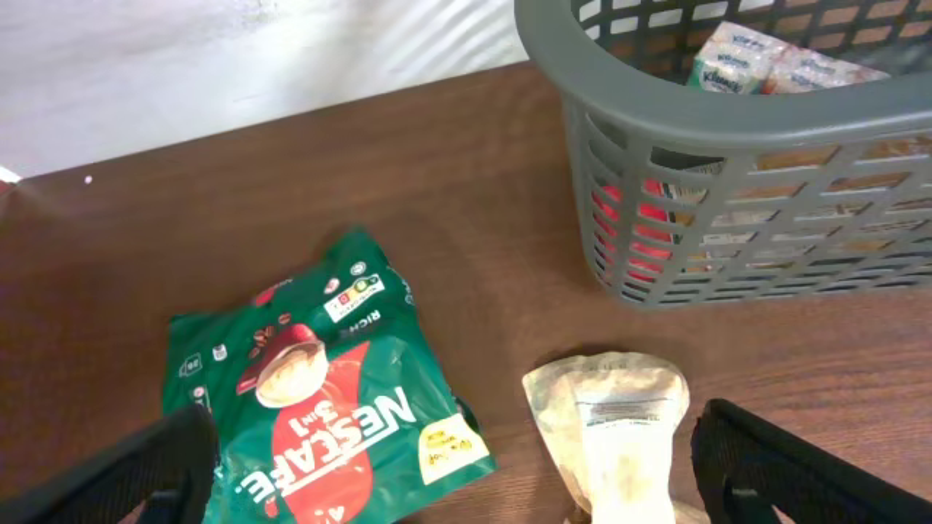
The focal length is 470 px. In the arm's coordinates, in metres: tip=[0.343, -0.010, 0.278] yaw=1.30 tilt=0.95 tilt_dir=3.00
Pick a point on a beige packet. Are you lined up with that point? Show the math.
Beige packet: at (609, 398)
Where the gripper would land if lowered straight down: (531, 489)
Error right in the picture ≈ 0.059 m
Error up in the picture ≈ 0.057 m
Picture right, in the arm's axes = (cos(yaw), sin(yaw)) = (cos(1.30), sin(1.30)) = (0.267, 0.964)
Picture up, in the arm's axes = (-sin(yaw), cos(yaw)) = (-0.964, 0.267)
Move = error right × picture right + error up × picture up = 0.059 × (0.267, 0.964) + 0.057 × (-0.964, 0.267) = (-0.039, 0.072) m
Goal = tip + move = (0.343, -0.010) + (-0.039, 0.072) = (0.304, 0.062) m
Distance to move = √((-0.039)² + 0.072²) = 0.082 m
Lined up (within 0.02 m)? 0.082 ≥ 0.02, so no
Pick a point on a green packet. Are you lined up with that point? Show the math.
Green packet: at (351, 441)
Where the gripper would land if lowered straight down: (531, 489)
Error right in the picture ≈ -0.123 m
Error up in the picture ≈ 0.028 m
Picture right, in the arm's axes = (cos(yaw), sin(yaw)) = (cos(1.30), sin(1.30)) = (0.267, 0.964)
Picture up, in the arm's axes = (-sin(yaw), cos(yaw)) = (-0.964, 0.267)
Move = error right × picture right + error up × picture up = -0.123 × (0.267, 0.964) + 0.028 × (-0.964, 0.267) = (-0.060, -0.111) m
Goal = tip + move = (0.343, -0.010) + (-0.060, -0.111) = (0.283, -0.121) m
Distance to move = √((-0.060)² + (-0.111)²) = 0.126 m
Lined up (within 0.02 m)? 0.126 ≥ 0.02, so no
